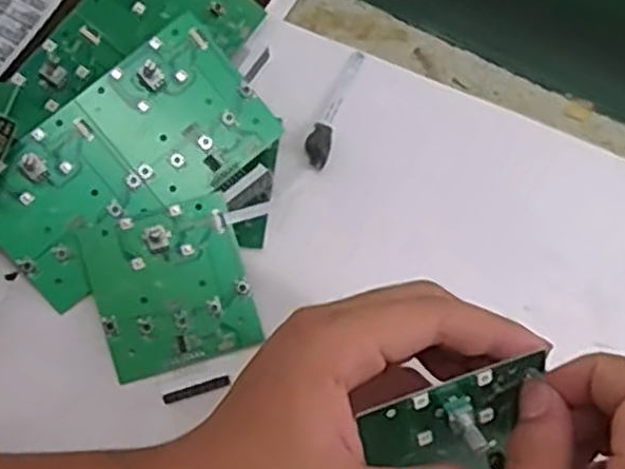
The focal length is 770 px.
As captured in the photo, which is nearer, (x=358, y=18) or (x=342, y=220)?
(x=342, y=220)

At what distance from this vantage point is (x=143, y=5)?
0.434m

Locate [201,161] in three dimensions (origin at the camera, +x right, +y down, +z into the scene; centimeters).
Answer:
(-5.8, -3.7, 40.6)

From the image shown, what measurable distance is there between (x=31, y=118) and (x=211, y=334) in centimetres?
14.1

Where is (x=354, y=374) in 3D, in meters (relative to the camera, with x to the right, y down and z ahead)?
(0.014, 0.049, 0.267)

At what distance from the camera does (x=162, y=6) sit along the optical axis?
0.438m

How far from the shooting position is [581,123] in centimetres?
46.1

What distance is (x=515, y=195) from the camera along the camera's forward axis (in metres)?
0.436

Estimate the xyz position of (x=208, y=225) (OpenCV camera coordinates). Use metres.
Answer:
(-0.053, -0.004, 0.389)

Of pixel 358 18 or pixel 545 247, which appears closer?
pixel 545 247

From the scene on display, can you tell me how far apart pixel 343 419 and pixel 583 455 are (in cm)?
8.9

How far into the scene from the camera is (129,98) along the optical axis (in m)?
0.399

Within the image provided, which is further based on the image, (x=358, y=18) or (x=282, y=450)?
(x=358, y=18)

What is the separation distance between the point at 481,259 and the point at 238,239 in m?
0.129

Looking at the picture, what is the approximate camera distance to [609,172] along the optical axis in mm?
442

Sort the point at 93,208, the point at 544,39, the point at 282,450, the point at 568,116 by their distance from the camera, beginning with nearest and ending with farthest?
the point at 282,450
the point at 93,208
the point at 568,116
the point at 544,39

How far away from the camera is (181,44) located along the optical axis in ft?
1.339

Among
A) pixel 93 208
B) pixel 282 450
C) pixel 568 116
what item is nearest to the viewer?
pixel 282 450

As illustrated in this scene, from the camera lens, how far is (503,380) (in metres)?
0.289

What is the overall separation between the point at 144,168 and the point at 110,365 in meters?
0.102

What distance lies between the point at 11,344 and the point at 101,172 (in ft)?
0.320

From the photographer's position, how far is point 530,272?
1.360 ft

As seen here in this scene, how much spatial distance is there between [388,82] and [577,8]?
0.459m
